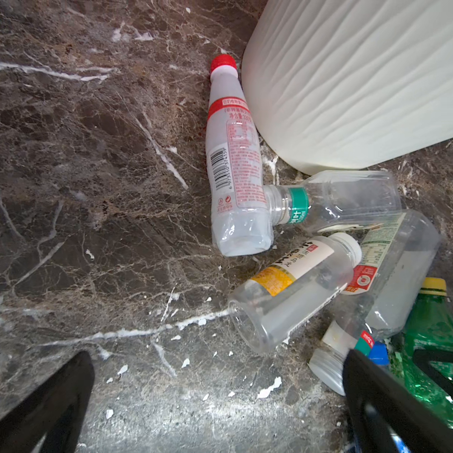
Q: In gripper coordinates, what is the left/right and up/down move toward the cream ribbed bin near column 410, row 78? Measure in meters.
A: It's 0.132 m right and 0.091 m up.
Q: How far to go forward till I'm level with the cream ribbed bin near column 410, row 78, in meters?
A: 0.133 m ahead.
